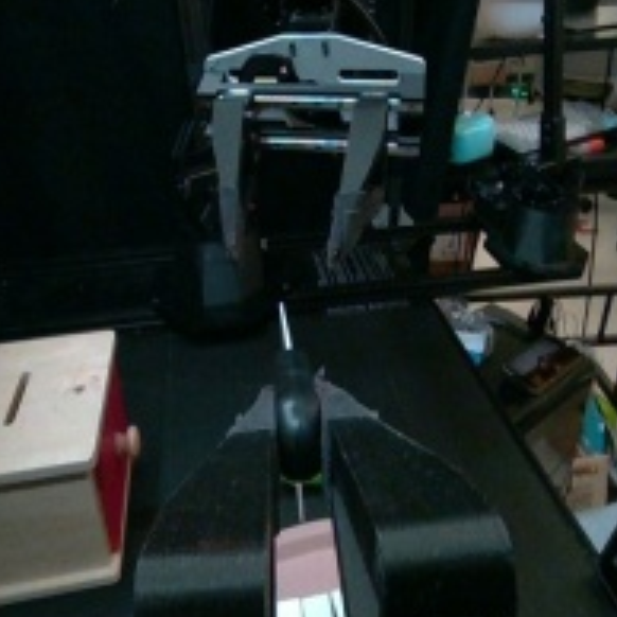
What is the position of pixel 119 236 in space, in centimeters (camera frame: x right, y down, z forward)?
(-32.2, -9.1, 83.7)

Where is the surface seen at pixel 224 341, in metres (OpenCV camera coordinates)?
(-0.111, 0.033, 0.653)

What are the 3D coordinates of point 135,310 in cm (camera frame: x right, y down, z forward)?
(-24.6, 0.2, 69.6)

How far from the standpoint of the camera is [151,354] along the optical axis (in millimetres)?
633

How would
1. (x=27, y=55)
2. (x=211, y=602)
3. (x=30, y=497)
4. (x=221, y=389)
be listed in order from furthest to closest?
(x=27, y=55) → (x=221, y=389) → (x=30, y=497) → (x=211, y=602)

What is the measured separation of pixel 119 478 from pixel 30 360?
0.372 ft

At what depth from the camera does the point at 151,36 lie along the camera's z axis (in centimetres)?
73.5

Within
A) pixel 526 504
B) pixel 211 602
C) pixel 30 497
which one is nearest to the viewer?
pixel 211 602

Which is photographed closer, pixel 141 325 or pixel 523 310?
pixel 141 325

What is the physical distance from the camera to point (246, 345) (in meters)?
0.651

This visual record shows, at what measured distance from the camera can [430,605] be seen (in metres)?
0.071

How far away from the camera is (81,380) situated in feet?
1.369

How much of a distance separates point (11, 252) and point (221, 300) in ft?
1.348

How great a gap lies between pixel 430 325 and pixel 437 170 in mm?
295

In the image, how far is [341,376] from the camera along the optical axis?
0.609 m

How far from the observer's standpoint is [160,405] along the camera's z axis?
564 mm

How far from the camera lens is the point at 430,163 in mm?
891

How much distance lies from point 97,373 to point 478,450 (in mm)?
382

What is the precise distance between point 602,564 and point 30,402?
48.4cm

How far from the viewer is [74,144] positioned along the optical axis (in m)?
0.770

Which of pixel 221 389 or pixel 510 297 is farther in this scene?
pixel 510 297

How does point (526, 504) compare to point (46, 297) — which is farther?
point (46, 297)

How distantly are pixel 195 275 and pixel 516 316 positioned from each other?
717mm
